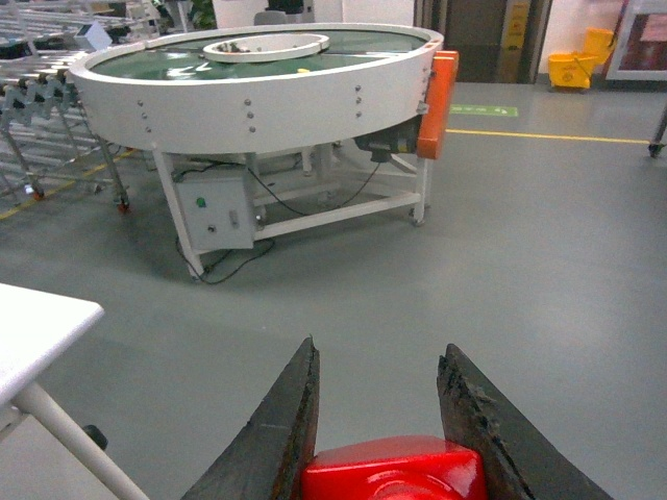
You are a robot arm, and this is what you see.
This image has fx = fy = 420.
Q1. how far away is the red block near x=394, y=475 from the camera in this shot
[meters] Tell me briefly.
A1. 0.071 m.

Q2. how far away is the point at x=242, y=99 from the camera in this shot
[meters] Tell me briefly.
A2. 1.355 m.

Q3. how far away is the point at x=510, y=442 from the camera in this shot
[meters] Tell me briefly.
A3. 0.067 m.

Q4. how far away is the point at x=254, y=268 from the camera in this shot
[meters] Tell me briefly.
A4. 1.919 m.

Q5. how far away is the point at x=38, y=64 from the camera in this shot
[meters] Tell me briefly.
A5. 2.166 m.

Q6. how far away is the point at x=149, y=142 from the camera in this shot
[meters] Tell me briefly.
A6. 1.479 m.

